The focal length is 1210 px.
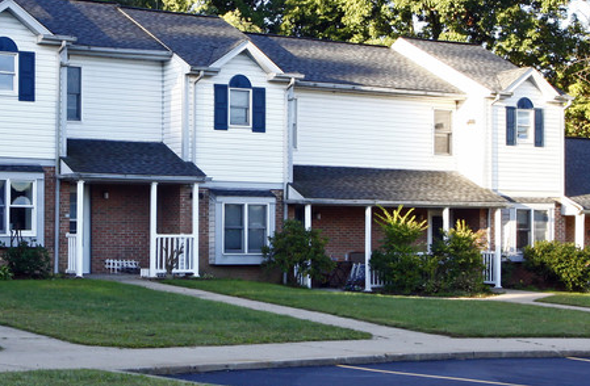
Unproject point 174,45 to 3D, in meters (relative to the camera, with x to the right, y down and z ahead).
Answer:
(-3.20, -3.93, 31.89)

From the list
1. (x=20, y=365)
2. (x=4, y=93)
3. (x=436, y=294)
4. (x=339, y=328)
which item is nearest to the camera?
(x=20, y=365)

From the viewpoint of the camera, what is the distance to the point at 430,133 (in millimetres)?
37382

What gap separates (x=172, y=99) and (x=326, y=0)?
22105 millimetres

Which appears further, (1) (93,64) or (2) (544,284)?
(2) (544,284)

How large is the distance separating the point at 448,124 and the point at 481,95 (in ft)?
5.26

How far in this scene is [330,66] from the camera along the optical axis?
118 ft

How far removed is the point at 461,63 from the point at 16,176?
1617 centimetres

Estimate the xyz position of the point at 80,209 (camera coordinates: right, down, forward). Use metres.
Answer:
(-5.00, 0.40, 27.99)

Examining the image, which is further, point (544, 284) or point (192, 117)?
point (544, 284)

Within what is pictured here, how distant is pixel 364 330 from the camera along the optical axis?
2064 centimetres

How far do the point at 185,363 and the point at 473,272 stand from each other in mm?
19695

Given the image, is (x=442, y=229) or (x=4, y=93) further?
(x=442, y=229)

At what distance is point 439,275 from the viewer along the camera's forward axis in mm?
33063

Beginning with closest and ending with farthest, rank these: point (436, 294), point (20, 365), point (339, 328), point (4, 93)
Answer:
point (20, 365)
point (339, 328)
point (4, 93)
point (436, 294)

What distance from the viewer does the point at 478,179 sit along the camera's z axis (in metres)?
36.9

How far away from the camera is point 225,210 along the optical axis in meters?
31.8

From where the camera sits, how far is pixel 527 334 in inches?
827

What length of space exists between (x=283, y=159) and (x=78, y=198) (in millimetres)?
6621

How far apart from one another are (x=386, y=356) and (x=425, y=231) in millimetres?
18774

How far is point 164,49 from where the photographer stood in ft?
101

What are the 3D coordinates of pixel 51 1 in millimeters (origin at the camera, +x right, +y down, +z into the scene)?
(-6561, -5186, 32063)

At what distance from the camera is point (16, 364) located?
13638 mm
